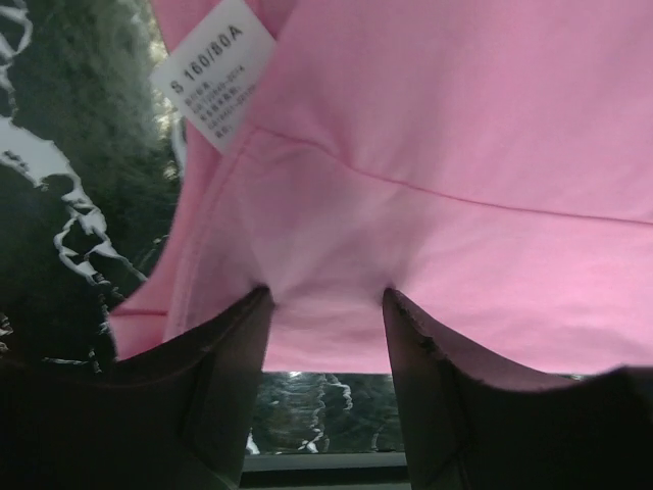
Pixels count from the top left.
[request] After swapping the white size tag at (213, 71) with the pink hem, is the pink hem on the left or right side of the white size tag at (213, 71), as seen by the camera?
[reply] Left.
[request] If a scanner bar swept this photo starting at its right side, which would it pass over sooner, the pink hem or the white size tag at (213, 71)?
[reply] The pink hem.
